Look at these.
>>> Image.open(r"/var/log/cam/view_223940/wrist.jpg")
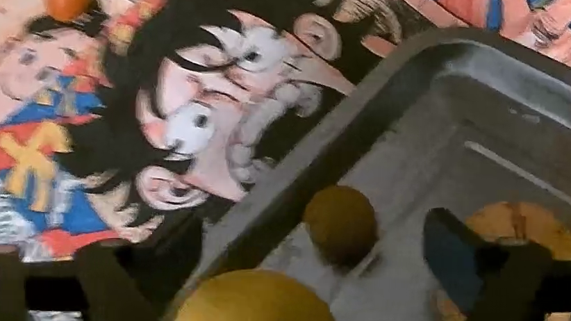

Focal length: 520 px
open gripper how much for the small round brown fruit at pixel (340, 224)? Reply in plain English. Width-wise, the small round brown fruit at pixel (340, 224) comes in at 2.6 centimetres.
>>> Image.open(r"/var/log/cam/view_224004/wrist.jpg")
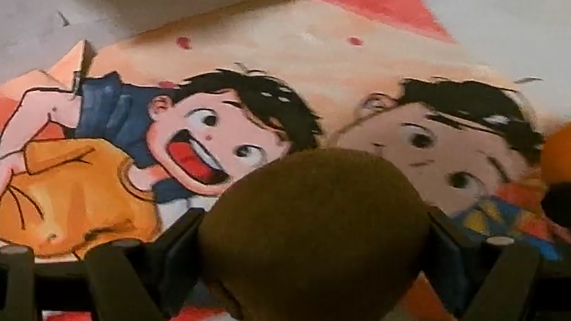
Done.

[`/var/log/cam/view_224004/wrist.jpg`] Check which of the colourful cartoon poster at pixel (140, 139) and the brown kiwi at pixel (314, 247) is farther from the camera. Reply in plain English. Between the colourful cartoon poster at pixel (140, 139) and the brown kiwi at pixel (314, 247), the object deeper in the scene is the colourful cartoon poster.
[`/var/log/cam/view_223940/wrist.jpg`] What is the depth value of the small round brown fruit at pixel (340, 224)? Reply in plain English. The range from the camera to the small round brown fruit at pixel (340, 224) is 18.8 centimetres.
